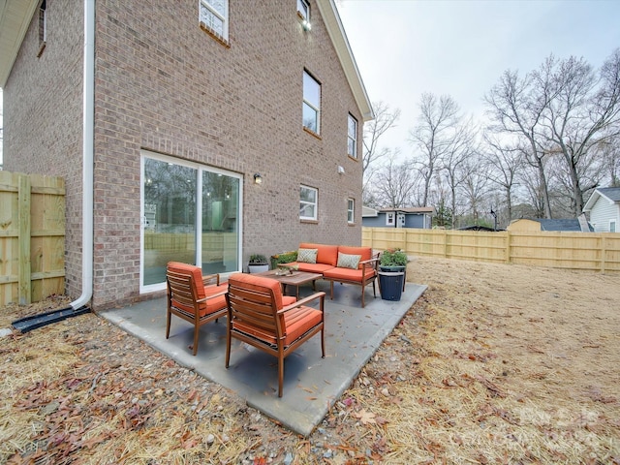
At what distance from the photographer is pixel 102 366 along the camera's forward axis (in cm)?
253

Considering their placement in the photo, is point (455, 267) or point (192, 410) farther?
point (455, 267)

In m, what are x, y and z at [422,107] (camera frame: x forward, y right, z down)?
(25.61, 11.58, -12.87)

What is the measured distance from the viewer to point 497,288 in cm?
725

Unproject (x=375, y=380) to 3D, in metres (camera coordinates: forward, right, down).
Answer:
(2.60, 0.68, 1.54)

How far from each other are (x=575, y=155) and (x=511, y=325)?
23905 millimetres

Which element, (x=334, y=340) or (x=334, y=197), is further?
(x=334, y=197)

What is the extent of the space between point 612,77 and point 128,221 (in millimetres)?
28161

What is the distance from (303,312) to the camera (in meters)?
2.82

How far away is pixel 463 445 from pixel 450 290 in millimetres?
5572

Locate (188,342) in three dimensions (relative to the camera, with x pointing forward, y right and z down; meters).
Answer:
(3.00, -1.46, 1.32)

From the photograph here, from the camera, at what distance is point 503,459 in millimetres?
1732

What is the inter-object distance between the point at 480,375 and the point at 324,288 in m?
3.52

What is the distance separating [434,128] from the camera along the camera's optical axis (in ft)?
84.8

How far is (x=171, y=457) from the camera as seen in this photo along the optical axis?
63.7 inches

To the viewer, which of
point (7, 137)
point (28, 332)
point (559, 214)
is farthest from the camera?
point (559, 214)

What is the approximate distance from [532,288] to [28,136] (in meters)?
14.5

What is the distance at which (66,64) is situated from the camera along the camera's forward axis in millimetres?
4512

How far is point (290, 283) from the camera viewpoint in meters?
4.18

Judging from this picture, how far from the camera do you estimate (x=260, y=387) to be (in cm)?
224

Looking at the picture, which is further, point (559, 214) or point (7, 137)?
point (559, 214)

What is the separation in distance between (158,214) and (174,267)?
7.12ft

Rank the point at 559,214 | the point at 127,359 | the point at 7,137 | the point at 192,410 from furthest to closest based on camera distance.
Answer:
the point at 559,214, the point at 7,137, the point at 127,359, the point at 192,410
